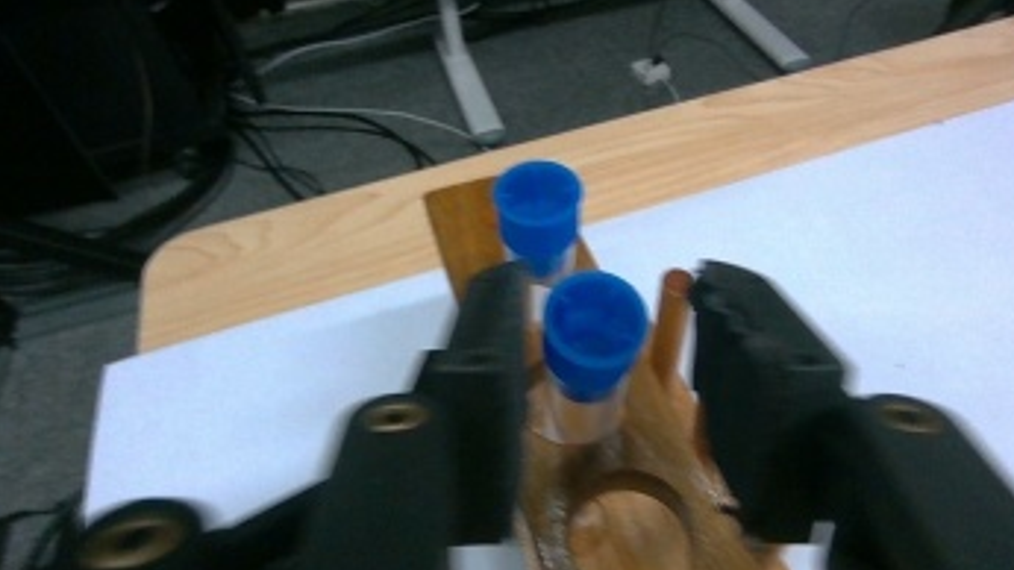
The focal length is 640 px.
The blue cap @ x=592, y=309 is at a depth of eight centimetres.
